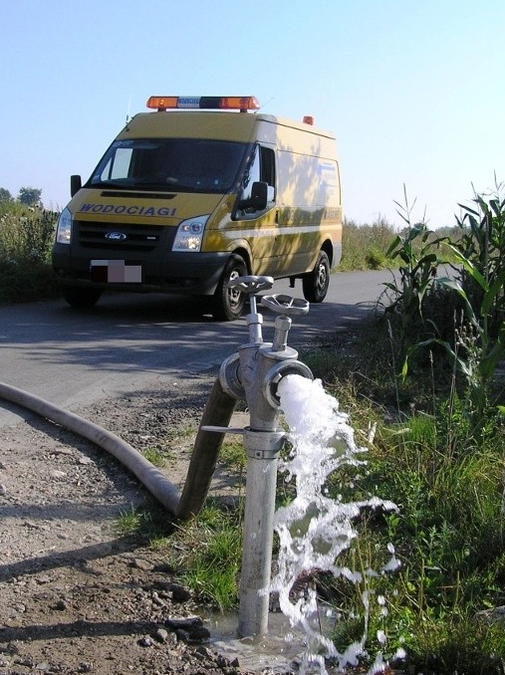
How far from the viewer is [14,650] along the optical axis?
121 inches

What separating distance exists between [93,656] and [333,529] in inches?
50.6

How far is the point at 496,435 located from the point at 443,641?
1.93 m

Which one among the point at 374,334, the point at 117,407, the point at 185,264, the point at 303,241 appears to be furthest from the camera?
the point at 303,241

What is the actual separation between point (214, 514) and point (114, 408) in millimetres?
2441

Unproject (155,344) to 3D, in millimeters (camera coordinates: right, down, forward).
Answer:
(-952, 73, 9417)

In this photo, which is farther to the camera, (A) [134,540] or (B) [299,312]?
(A) [134,540]

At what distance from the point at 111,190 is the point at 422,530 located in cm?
836

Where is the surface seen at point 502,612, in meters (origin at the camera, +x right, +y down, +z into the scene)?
(0.89, 0.98, 3.39)

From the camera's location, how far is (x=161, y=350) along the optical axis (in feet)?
29.7

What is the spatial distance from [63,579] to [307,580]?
0.94 meters

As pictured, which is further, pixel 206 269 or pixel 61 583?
pixel 206 269

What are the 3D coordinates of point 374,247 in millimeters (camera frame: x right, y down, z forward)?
(3625, -2690, 28564)

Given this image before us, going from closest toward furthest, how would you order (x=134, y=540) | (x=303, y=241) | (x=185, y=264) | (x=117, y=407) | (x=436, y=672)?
1. (x=436, y=672)
2. (x=134, y=540)
3. (x=117, y=407)
4. (x=185, y=264)
5. (x=303, y=241)

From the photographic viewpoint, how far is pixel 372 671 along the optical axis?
308cm

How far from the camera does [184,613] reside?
3460mm

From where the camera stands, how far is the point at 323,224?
47.4 feet

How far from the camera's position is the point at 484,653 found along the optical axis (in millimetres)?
3054

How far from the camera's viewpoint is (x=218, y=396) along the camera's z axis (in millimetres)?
3682

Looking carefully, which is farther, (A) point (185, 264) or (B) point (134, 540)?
(A) point (185, 264)

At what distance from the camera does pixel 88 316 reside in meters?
11.6

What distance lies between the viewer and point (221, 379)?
349 centimetres

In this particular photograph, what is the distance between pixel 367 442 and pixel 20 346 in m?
5.03
